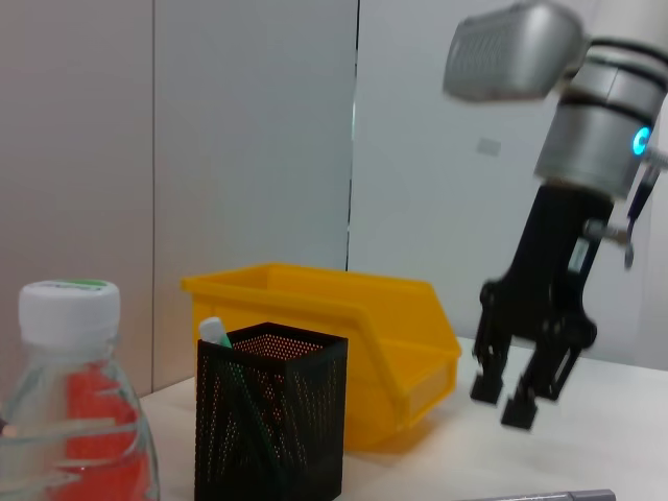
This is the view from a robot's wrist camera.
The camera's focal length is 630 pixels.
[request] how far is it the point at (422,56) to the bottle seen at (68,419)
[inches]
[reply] About 29.8 inches.
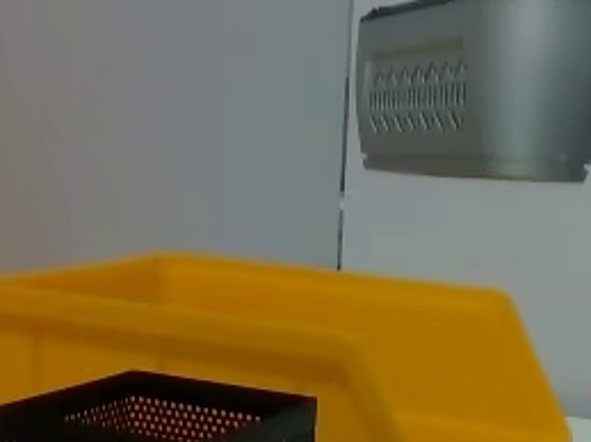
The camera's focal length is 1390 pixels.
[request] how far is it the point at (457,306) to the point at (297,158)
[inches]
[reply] About 12.4 inches.
